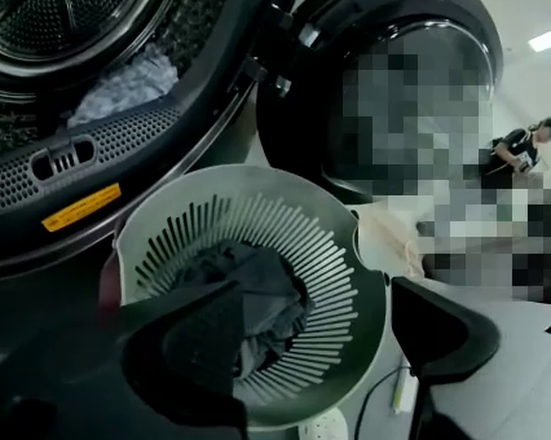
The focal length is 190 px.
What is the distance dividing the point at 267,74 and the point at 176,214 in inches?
9.02

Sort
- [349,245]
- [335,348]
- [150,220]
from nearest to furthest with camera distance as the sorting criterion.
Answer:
[150,220] → [335,348] → [349,245]

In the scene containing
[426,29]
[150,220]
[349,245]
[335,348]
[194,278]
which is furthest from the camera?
[194,278]

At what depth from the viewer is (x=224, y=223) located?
415 mm

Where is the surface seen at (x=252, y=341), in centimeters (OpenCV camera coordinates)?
(-4.4, 20.8, 32.5)

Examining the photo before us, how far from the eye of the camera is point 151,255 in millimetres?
275

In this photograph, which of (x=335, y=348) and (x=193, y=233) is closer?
(x=335, y=348)

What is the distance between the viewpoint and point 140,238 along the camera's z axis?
22.7 centimetres

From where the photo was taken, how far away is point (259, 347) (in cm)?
34.9

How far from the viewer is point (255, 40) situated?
172 mm

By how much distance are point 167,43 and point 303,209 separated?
0.473 metres

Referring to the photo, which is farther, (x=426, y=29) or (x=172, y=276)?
(x=172, y=276)

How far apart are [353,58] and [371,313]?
347 mm

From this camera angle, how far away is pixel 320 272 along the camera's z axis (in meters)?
0.417

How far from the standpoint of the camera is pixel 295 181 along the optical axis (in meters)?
0.330

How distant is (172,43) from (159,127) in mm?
284

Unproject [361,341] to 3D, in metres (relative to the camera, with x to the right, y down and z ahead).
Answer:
(0.119, 0.186, 0.258)

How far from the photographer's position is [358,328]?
28.0cm

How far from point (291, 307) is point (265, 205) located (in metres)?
0.201

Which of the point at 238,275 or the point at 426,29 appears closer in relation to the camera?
the point at 426,29

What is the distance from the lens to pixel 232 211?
15.16 inches

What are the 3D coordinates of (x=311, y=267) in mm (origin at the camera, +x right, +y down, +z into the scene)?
(78, 109, 440)

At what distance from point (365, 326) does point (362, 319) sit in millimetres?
14
